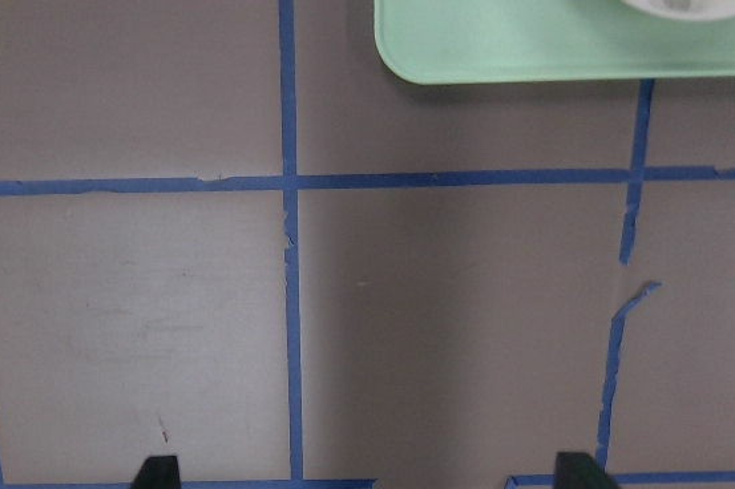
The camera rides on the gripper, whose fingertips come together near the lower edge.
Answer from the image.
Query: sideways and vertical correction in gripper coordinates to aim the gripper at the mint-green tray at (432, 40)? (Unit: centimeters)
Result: Move the gripper 5.5 centimeters to the right and 16.4 centimeters up.
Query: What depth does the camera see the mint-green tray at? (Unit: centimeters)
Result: Roughly 40.5 centimeters.
